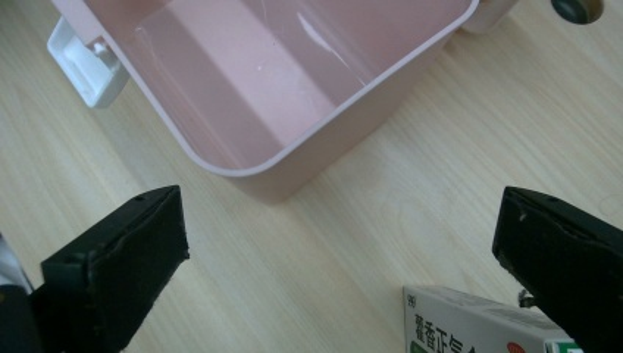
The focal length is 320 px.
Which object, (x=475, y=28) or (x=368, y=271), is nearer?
(x=368, y=271)

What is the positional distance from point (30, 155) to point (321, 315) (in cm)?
26.5

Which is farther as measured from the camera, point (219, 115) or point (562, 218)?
point (219, 115)

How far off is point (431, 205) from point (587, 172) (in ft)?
0.444

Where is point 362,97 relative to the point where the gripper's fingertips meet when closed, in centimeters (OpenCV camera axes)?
(1.3, -4.0, 2.4)

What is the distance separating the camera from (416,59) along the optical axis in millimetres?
145

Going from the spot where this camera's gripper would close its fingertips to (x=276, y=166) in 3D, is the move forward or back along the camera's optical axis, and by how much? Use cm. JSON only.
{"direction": "forward", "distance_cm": 2.0}

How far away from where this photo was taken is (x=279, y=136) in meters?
0.262

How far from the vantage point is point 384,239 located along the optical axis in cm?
24.8

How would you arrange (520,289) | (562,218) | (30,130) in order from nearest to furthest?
(562,218) < (520,289) < (30,130)

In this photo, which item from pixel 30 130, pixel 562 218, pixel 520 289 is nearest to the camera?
pixel 562 218

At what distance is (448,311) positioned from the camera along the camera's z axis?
16.7 cm

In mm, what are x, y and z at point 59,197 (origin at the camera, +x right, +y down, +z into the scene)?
(-199, 17, 251)

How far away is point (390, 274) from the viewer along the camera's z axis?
0.242 m

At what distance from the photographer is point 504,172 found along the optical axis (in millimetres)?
261

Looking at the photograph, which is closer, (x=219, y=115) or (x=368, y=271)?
(x=368, y=271)

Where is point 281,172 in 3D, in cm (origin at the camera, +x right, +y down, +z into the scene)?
(-1.4, -0.1, 15.0)

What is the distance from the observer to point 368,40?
261mm

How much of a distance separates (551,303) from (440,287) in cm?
17.5

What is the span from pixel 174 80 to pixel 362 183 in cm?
18.2

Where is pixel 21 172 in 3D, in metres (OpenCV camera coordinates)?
(-0.232, -0.003, 0.254)

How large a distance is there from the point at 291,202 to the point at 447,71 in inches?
7.03

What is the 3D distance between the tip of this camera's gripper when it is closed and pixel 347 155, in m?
0.153

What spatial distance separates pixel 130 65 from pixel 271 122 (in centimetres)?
13.7

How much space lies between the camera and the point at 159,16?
0.935ft

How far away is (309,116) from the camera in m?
0.266

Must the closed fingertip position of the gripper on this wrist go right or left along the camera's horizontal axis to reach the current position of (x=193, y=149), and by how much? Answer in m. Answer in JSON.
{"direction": "left", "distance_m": 0.057}
